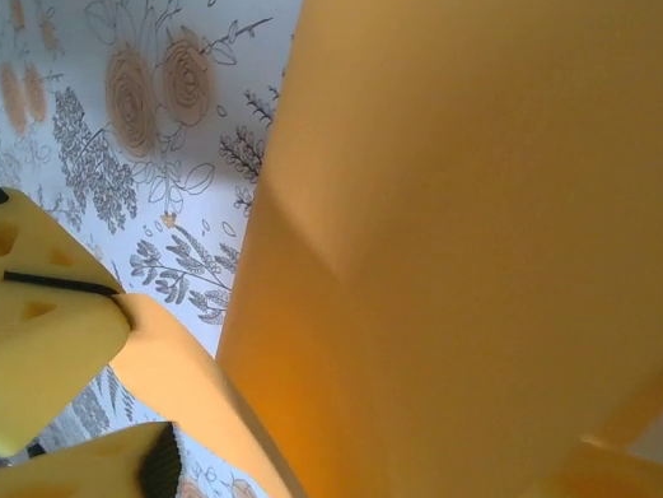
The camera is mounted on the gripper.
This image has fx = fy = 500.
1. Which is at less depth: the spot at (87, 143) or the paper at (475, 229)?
paper at (475, 229)
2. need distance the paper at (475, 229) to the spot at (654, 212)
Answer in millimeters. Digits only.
30
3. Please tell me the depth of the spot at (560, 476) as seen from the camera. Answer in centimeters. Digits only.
7.0
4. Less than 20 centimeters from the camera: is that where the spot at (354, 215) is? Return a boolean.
True
